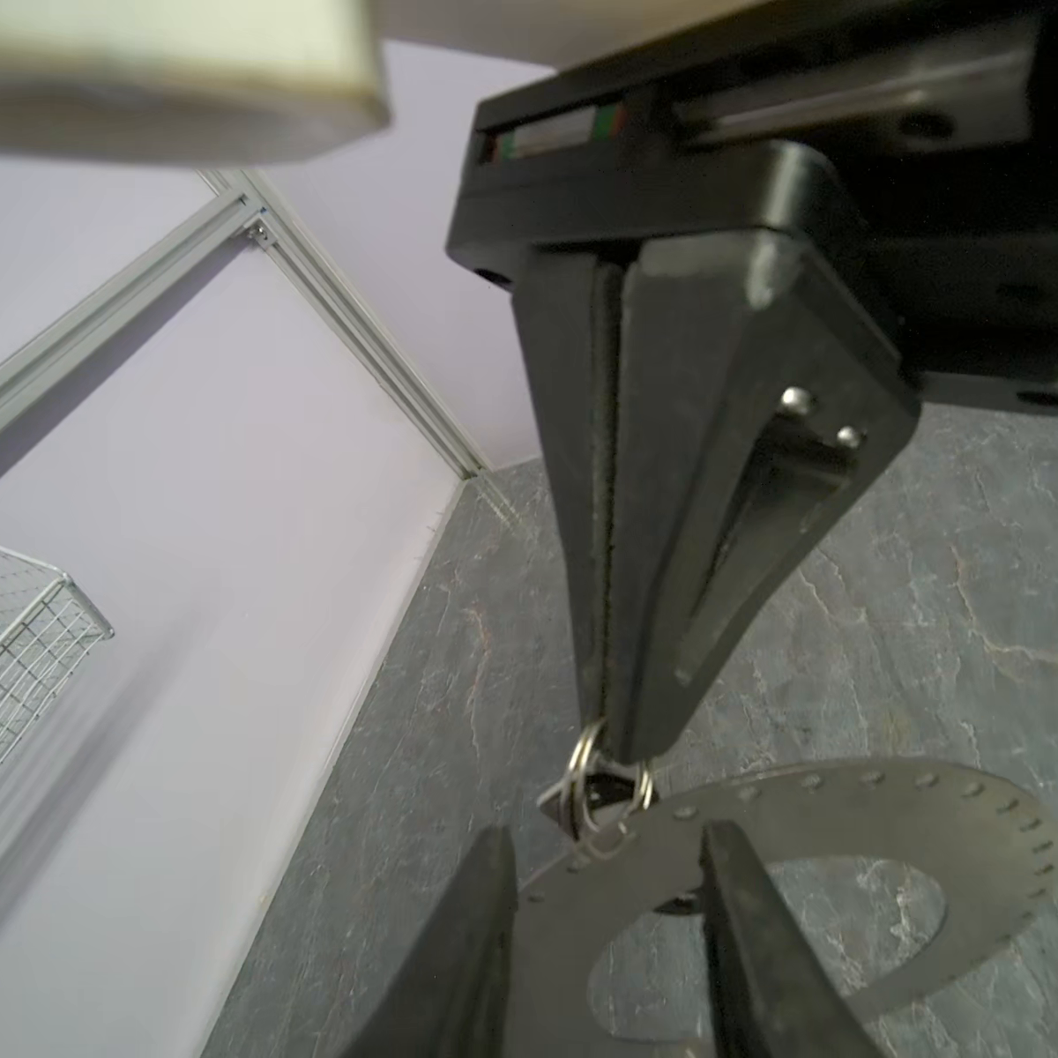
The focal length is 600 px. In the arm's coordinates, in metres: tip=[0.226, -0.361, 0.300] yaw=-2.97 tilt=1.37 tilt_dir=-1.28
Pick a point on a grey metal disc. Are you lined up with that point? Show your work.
Grey metal disc: pixel (636, 857)
Going straight down, the gripper lands at: (632, 886)
Error right in the image ≈ 0.004 m
Error up in the image ≈ 0.001 m
Image right, in the arm's axes = (cos(yaw), sin(yaw)) = (cos(-2.97), sin(-2.97)) = (-0.985, -0.171)
Image up, in the arm's axes = (-sin(yaw), cos(yaw)) = (0.171, -0.985)
Move = error right * image right + error up * image up = 0.004 * (-0.985, -0.171) + 0.001 * (0.171, -0.985) = (-0.004, -0.002) m
Goal = tip + move = (0.226, -0.361) + (-0.004, -0.002) = (0.222, -0.363) m
Distance to move = sqrt((-0.004)^2 + (-0.002)^2) = 0.004 m
Lined up (within 0.02 m)? 0.004 < 0.02, so yes
